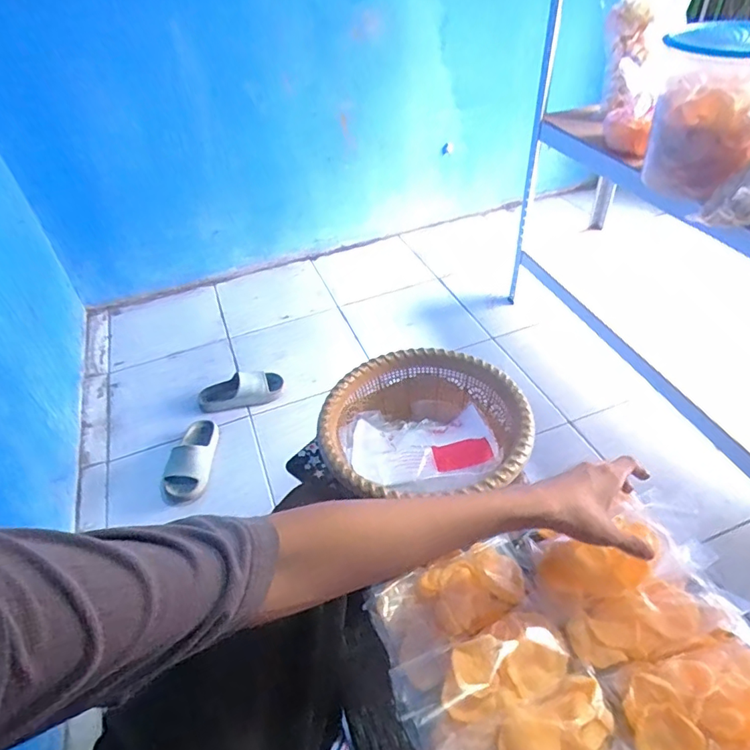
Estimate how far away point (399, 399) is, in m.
0.655
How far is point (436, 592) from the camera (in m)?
0.571
